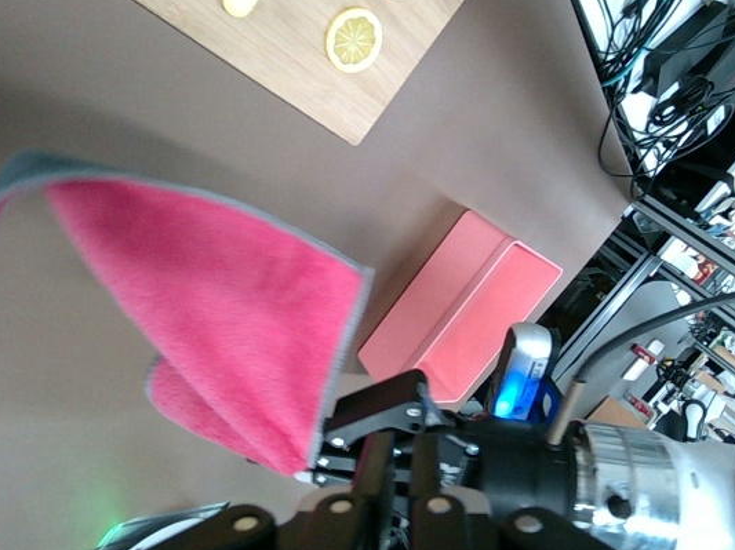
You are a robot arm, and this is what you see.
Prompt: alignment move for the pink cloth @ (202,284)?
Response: The move is 14.8 centimetres left and 3.1 centimetres up.

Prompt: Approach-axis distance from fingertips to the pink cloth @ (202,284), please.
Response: The pink cloth @ (202,284) is 19.5 centimetres ahead.

